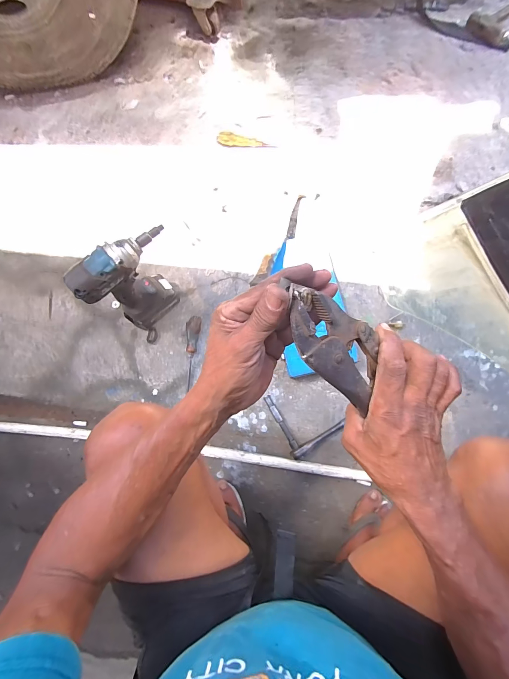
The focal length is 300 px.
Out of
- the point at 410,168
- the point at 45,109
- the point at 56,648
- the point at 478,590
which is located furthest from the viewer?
the point at 45,109

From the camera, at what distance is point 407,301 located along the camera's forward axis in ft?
1.66

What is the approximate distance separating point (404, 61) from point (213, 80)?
1.695ft

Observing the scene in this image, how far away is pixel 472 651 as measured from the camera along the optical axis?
0.26m

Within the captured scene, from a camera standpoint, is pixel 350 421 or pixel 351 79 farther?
pixel 351 79

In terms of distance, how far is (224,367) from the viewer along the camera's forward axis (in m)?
0.25

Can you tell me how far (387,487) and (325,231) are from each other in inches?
23.54

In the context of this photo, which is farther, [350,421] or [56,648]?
[350,421]

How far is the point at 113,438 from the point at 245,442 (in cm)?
35.8

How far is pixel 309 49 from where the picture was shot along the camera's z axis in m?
0.81

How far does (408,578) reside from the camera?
335 millimetres

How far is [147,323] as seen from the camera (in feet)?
2.17

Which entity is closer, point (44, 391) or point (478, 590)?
point (478, 590)

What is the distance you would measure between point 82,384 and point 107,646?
511 millimetres

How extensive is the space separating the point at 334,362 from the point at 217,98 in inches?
34.30

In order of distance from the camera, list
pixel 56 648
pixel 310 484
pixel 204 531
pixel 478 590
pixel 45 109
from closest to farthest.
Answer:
1. pixel 56 648
2. pixel 478 590
3. pixel 204 531
4. pixel 310 484
5. pixel 45 109

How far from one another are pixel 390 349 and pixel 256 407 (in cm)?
43.4

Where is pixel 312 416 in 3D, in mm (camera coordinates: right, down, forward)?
(129, 171, 656)

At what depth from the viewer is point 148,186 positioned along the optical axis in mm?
742

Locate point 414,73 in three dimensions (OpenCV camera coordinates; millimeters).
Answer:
(424, -705, 784)

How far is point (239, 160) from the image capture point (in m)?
0.76

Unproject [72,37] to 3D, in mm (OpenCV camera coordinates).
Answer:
(-424, -702, 687)

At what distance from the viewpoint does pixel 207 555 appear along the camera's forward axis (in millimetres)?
360
